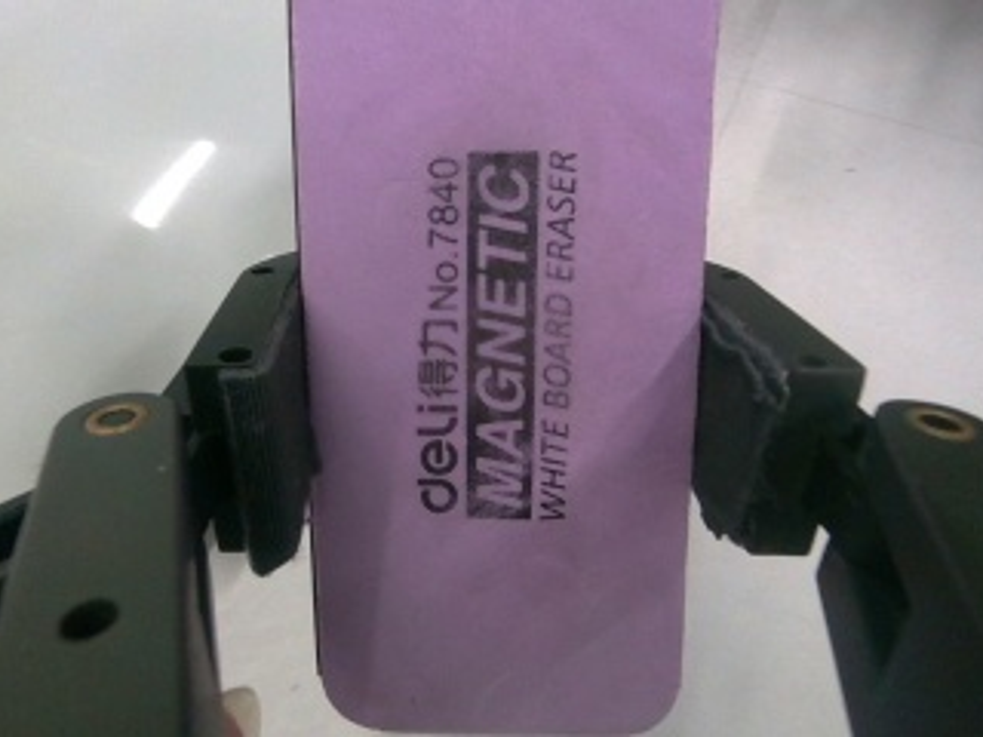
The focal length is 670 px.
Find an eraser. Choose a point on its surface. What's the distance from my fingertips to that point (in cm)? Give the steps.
Where the fingertips would meet: pixel (475, 340), depth ≈ 10.8 cm
Eraser: pixel (505, 118), depth ≈ 8.1 cm
Ahead = object depth - fingertip depth = 8.1 - 10.8 = -2.7 cm
Right of the fingertips ≈ 0.3 cm
Down from the fingertips ≈ -2.6 cm
Straight-line distance = √(ahead² + right² + down²) = √((-2.7)² + 0.3² + (-2.6)²) = 3.8 cm
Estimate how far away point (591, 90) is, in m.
0.08
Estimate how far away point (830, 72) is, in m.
0.26
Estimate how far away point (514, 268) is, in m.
0.09
